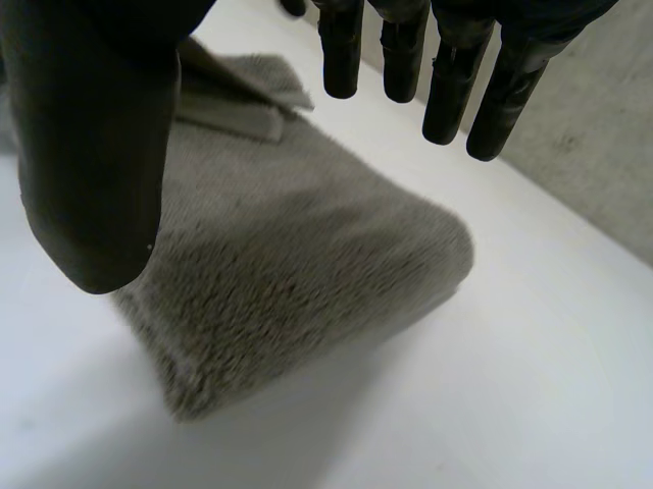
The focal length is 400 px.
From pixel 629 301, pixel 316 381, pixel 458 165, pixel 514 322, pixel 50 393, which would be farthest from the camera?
pixel 458 165

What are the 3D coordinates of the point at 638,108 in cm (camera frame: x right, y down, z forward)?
(41.8, -17.6, 52.8)

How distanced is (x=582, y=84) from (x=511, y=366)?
0.499 meters

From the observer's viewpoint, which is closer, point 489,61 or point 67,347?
point 67,347

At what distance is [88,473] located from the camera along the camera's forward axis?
12.2cm

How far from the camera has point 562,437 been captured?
0.216 metres

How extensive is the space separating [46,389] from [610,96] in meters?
0.680

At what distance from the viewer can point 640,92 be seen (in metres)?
0.522

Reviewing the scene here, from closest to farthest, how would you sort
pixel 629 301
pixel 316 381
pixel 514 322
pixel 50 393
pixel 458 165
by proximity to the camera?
pixel 50 393, pixel 316 381, pixel 514 322, pixel 629 301, pixel 458 165

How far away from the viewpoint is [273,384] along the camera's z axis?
0.539ft

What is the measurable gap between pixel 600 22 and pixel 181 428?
674 millimetres

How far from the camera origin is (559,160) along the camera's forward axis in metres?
0.597

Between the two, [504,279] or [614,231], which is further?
[614,231]

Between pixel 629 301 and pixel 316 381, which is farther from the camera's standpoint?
pixel 629 301

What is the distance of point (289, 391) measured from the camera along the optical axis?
16.6cm

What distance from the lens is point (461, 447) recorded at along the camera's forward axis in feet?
0.601

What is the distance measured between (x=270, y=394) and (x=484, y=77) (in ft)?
2.067

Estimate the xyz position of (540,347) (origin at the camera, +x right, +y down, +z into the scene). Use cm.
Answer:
(14.7, 7.2, 27.0)

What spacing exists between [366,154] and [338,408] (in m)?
0.284

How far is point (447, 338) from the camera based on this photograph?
0.236 metres

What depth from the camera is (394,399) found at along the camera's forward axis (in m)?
0.187

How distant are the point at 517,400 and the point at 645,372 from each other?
0.165 metres

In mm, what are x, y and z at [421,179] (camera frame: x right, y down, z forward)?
(102, -63, 413)
